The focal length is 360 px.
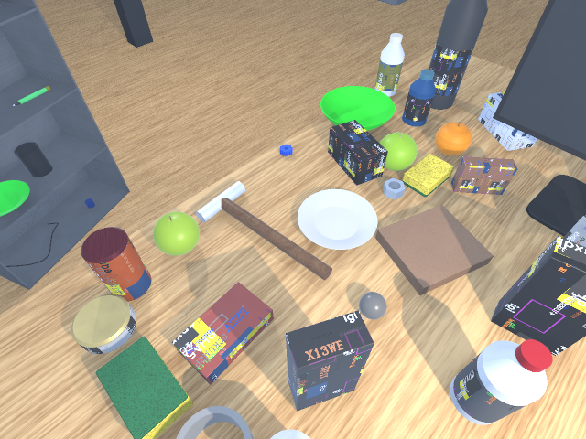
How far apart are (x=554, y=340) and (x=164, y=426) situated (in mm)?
552

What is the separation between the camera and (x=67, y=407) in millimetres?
494

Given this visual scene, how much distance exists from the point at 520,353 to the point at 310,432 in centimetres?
27.4

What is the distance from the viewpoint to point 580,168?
31.56 inches

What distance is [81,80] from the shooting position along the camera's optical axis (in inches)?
96.00

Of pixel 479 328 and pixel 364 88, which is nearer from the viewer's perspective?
pixel 479 328

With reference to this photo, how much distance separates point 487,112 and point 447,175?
0.851 ft

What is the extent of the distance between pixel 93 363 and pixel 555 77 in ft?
2.908

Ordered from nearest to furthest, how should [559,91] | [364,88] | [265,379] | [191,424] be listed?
[191,424], [265,379], [559,91], [364,88]

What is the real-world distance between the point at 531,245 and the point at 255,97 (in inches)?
76.18

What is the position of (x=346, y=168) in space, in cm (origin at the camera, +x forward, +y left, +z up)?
(78.6, -11.7, 11.1)

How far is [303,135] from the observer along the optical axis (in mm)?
887

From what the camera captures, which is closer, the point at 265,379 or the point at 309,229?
the point at 265,379

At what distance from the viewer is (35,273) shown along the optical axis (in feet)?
4.720

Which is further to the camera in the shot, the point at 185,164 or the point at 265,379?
the point at 185,164

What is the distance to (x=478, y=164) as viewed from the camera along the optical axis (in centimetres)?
70.5

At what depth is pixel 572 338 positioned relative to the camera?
1.622ft

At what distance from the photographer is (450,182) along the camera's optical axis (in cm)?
77.6

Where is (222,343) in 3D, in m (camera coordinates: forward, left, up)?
(0.517, 0.102, -0.178)

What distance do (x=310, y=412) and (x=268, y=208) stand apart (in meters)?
0.380

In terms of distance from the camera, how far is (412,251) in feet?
2.054

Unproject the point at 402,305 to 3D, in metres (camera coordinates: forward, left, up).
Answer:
(0.590, -0.180, -0.140)

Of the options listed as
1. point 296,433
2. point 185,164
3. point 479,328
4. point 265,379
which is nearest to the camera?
point 296,433
